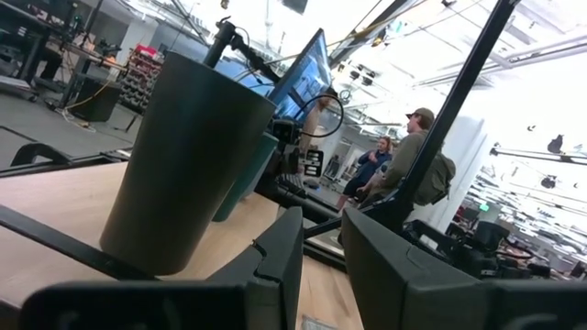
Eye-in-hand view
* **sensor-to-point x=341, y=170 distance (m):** 4.98
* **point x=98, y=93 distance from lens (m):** 3.58
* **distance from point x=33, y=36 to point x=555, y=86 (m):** 5.81
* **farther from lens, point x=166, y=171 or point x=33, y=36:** point x=33, y=36
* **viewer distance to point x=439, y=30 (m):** 3.48
